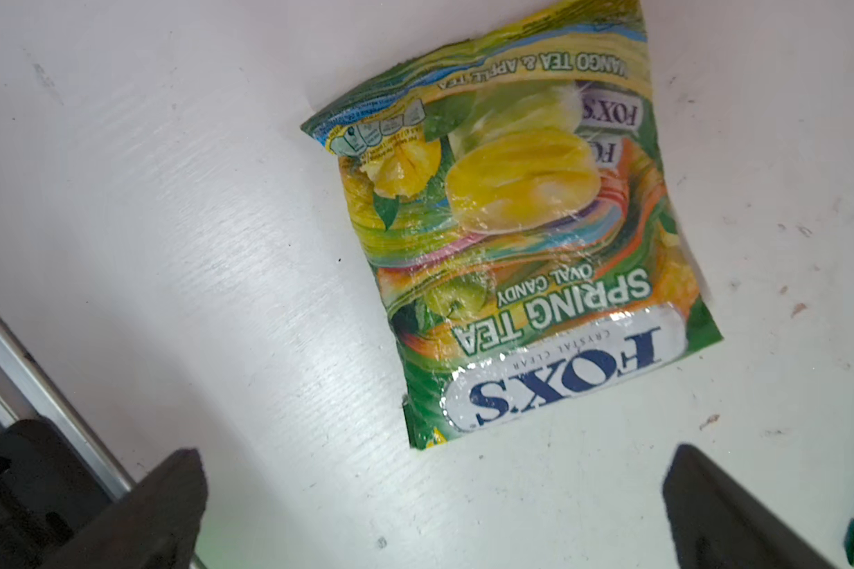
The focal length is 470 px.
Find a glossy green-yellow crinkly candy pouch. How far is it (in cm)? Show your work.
Position in the image: (493, 145)
Edges: (470, 40), (592, 391)
Span in pixels = √((592 - 470)² + (391 - 40)²) = 372 px
Physical span ≈ 13.4 cm
Depth = focal length × physical span / span in pixels = 470 × 13.4 / 372 = 16.9 cm
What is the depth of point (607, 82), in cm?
16.0
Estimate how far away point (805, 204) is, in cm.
21.0
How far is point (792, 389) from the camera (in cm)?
22.4
